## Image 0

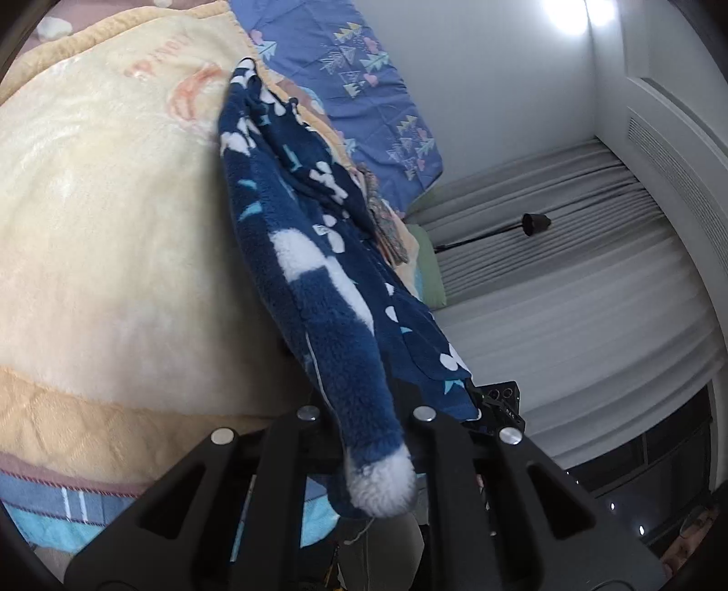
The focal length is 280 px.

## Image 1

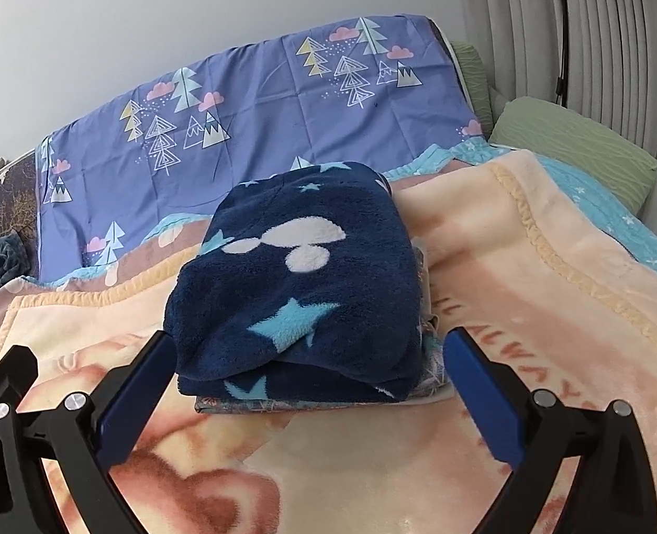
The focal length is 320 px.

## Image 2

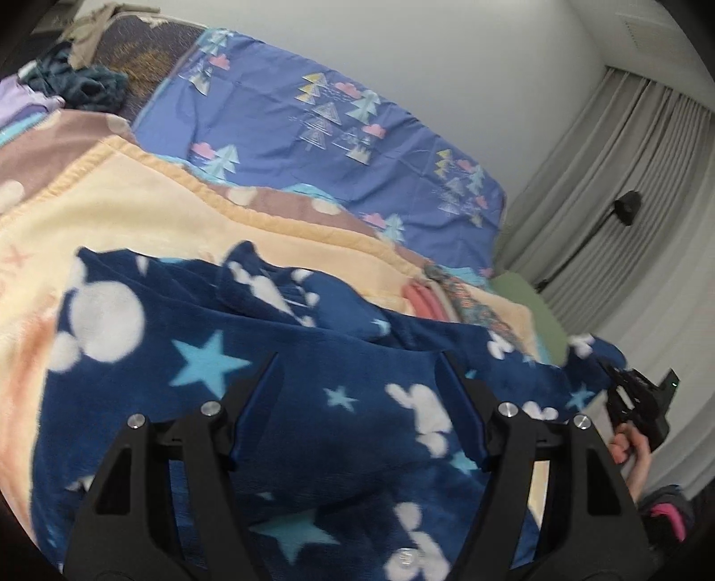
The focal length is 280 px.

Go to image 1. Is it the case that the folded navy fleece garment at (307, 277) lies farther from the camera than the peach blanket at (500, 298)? no
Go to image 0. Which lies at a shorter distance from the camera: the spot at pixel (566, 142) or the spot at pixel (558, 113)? The closer one is the spot at pixel (558, 113).
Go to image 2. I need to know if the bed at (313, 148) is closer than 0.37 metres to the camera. no
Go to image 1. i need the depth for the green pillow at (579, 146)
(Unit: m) About 0.54 metres.
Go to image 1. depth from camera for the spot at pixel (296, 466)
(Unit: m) 0.22 metres, roughly.
